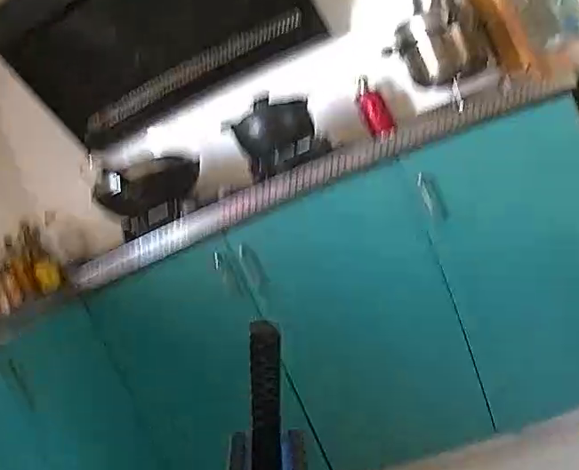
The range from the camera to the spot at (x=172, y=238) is 1.3 m.
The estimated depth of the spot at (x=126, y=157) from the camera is 1.7 m.
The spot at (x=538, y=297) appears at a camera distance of 1.1 m.
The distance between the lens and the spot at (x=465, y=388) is 1.2 m.
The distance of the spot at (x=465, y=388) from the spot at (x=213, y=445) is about 0.7 m.
